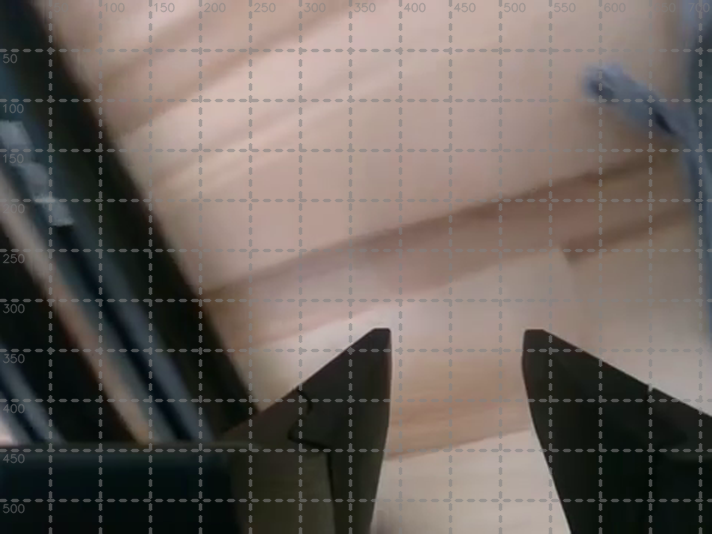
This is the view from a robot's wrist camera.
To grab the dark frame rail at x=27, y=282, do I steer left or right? left
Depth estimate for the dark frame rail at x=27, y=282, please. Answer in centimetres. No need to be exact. I'd say 15 centimetres.
